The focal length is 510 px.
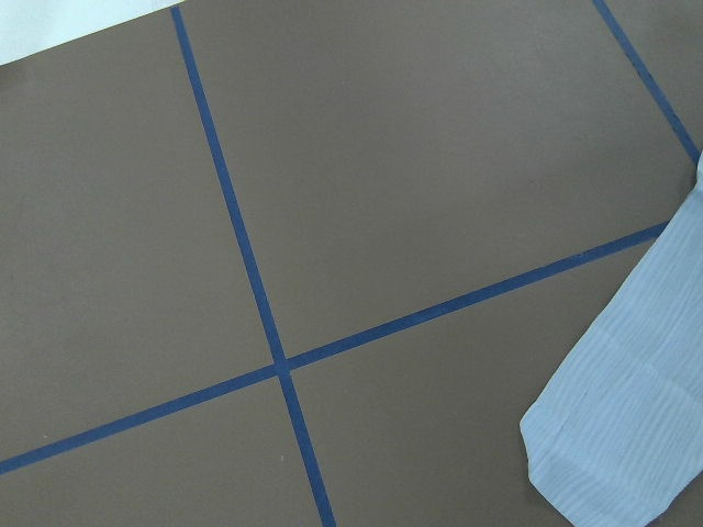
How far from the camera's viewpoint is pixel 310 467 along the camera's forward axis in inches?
15.63

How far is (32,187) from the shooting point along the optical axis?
0.487m

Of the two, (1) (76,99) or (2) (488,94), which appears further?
(1) (76,99)

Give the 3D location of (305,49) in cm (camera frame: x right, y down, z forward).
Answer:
(-4.6, -21.6, 50.8)

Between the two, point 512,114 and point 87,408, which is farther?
point 512,114

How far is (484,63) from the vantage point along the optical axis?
488 mm

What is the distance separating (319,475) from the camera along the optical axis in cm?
39.5

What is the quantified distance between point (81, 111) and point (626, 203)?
0.519 metres

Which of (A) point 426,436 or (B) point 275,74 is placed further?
(B) point 275,74

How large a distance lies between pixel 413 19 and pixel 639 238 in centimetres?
29.8

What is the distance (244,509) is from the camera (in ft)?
1.286

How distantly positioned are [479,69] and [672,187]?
7.92 inches

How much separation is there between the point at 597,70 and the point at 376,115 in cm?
21.0

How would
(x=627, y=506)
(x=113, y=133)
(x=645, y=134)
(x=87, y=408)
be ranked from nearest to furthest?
(x=627, y=506), (x=87, y=408), (x=645, y=134), (x=113, y=133)

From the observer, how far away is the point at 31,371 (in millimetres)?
435

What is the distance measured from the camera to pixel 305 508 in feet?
1.276

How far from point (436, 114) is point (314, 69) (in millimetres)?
129

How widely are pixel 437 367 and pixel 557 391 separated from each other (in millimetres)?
93

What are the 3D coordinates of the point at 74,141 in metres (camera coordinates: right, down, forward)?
(-0.271, -0.123, 0.498)

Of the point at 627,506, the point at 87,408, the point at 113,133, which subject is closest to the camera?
the point at 627,506

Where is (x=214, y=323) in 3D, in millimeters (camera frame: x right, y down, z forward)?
(-117, 48, 435)

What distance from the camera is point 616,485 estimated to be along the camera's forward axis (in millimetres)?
374

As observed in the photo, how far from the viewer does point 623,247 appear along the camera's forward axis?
0.428 meters
